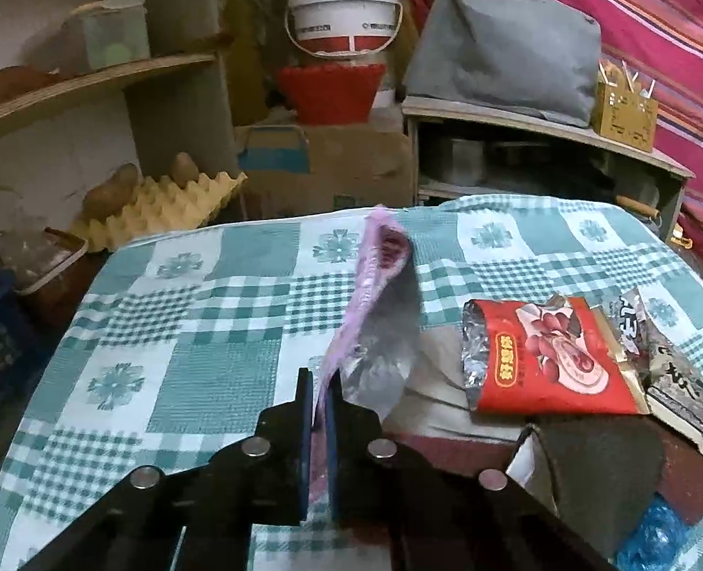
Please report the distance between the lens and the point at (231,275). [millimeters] It's roughly 308mm from the lens.
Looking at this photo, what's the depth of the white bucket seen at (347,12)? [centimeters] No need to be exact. I'd say 68cm.
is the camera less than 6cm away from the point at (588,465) nope
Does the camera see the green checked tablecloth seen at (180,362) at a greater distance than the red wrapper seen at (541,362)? yep
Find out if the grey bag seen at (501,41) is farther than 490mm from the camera yep
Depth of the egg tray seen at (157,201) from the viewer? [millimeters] About 591mm from the camera.
